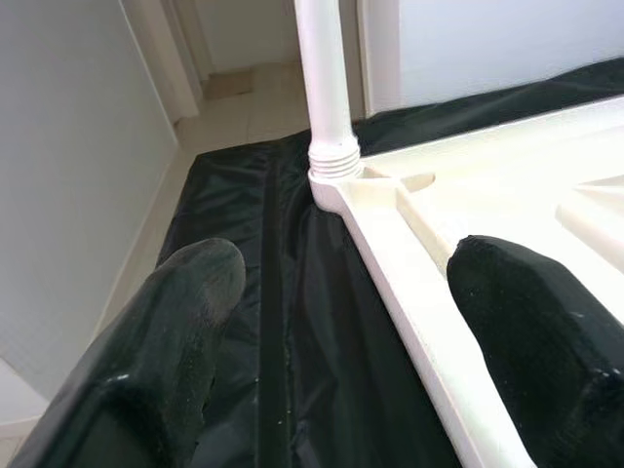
depth of the spot at (396, 281) relative to the spot at (522, 315), how much more
[millimetres] Digits only.
203
What's the depth to the spot at (488, 351)? [millimetres] Digits only.
84
please estimate depth for the spot at (549, 321)
[millimetres] Digits only.
65
I want to know how far the spot at (396, 281) is from the spot at (477, 135). [millimetres] Digits only.
234
Distance of the spot at (549, 321) relative to the spot at (522, 315)? [millimetres] Digits only.
7
depth of the spot at (417, 87)
[millimetres] Digits only.
543
